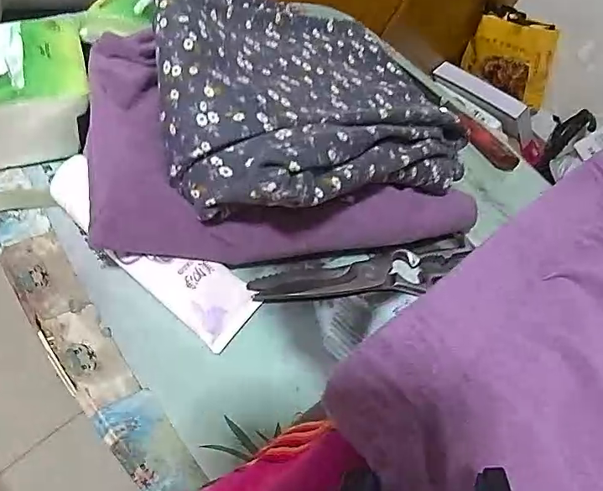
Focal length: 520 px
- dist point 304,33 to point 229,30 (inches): 3.3
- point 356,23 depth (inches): 17.6
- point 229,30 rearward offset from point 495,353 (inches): 7.3
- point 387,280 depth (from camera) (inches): 13.6
